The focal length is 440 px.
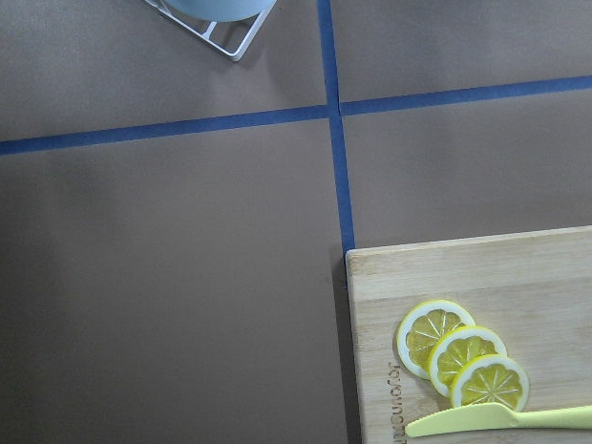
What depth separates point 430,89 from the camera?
1.096 ft

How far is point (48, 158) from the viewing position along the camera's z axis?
337mm

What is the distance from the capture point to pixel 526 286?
0.327 metres

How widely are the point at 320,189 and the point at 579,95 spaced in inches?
8.14

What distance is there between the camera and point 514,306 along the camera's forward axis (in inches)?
12.88

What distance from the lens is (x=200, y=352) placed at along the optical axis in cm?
34.3

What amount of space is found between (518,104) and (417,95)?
76mm

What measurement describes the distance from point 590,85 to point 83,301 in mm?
419

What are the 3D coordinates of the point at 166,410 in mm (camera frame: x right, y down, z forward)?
(-101, 147, 345)

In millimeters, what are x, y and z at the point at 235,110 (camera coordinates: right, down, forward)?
(-46, -84, 335)

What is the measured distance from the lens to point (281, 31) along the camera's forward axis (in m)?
0.333

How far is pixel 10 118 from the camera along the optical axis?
13.22 inches

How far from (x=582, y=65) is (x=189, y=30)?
29.4 cm

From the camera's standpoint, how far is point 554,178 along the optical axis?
13.24 inches

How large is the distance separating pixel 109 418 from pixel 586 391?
14.37 inches

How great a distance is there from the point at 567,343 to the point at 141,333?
1.054 ft

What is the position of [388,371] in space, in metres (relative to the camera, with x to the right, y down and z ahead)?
(0.068, 0.111, 0.330)

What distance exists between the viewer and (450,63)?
333mm
